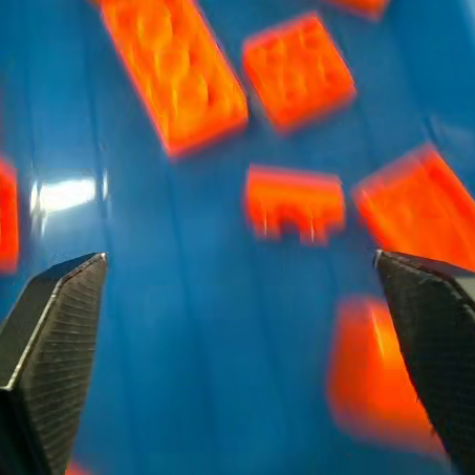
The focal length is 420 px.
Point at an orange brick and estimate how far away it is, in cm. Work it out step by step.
Pixel: (300, 77)
Opposite edges: (256, 92), (337, 51)
Size in the image = √((337 - 256)² + (92 - 51)²) = 91 px
Physical size ≈ 3.5 cm
Depth = focal length · physical size / size in the image = 420 · 3.5 / 91 = 16.2 cm
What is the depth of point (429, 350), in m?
0.079
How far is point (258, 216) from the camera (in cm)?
14.6
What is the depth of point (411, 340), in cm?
8.7
